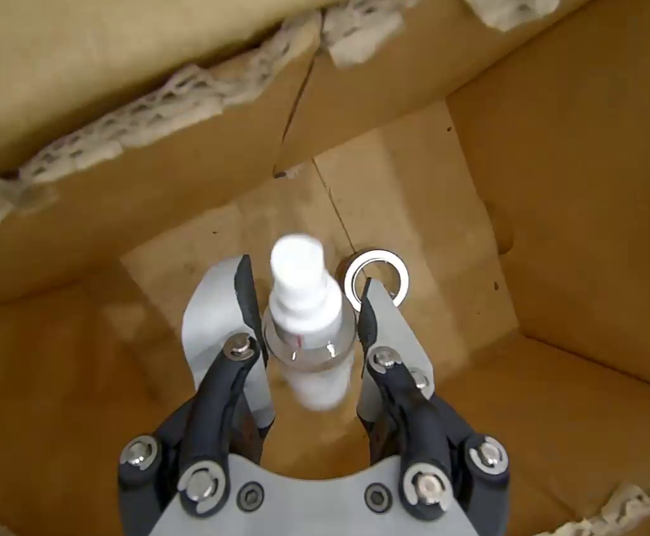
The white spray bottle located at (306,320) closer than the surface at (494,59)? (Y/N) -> Y.
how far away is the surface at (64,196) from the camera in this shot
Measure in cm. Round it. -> 7cm.
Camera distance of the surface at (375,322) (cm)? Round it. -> 10cm.
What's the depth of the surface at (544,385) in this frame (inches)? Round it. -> 8in.
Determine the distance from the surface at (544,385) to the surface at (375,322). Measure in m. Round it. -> 0.19m.
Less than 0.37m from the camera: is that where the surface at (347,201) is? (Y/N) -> Y.
